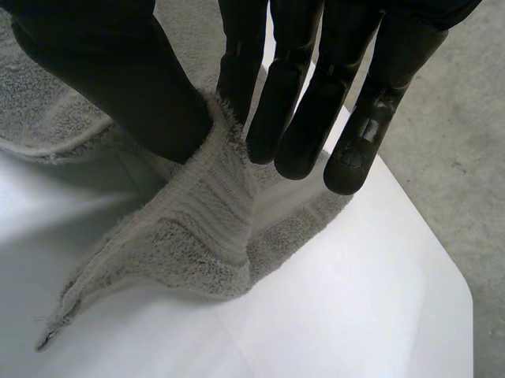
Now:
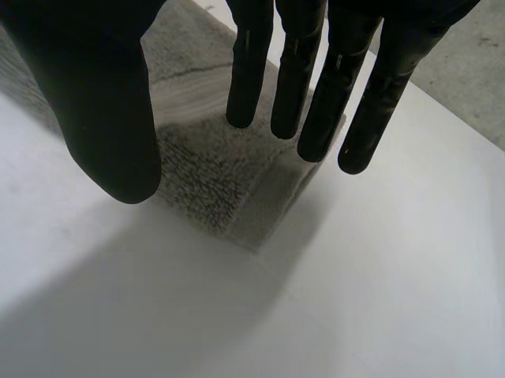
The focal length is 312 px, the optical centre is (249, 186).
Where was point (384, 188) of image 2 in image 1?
[343, 293]
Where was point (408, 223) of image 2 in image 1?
[352, 327]
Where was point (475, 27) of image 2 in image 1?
[452, 152]
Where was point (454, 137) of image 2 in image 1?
[411, 239]
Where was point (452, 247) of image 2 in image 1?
[379, 351]
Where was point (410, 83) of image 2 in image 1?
[392, 176]
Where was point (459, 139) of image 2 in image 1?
[415, 241]
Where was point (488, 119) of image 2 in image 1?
[443, 225]
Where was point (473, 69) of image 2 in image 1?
[443, 183]
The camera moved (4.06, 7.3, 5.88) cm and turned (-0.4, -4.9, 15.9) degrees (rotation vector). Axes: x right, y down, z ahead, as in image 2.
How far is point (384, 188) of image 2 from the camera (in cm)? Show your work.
In image 1: (343, 293)
Lens distortion: small
With the camera's turn undone = (343, 293) rotated by (0.4, 4.9, -15.9) degrees = (399, 260)
Parallax in y = 260 - 188 = 72 px
Pixels from centre = 260 - 186 = 74 px
Depth = (focal length * move down - pixels from centre * move ahead) / parallax = (312 * 7.3 - 74 * 5.88) / 72 = (2277.6 - 435.12) / 72 = 1842.48 / 72 = 25.6 cm
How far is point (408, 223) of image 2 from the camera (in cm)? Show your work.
In image 1: (352, 327)
Lens distortion: small
With the camera's turn undone = (352, 327) rotated by (0.4, 4.9, -15.9) degrees = (418, 291)
Parallax in y = 291 - 223 = 68 px
Pixels from centre = 291 - 186 = 105 px
Depth = (focal length * move down - pixels from centre * move ahead) / parallax = (312 * 7.3 - 105 * 5.88) / 68 = (2277.6 - 617.4) / 68 = 1660.2 / 68 = 24.4 cm
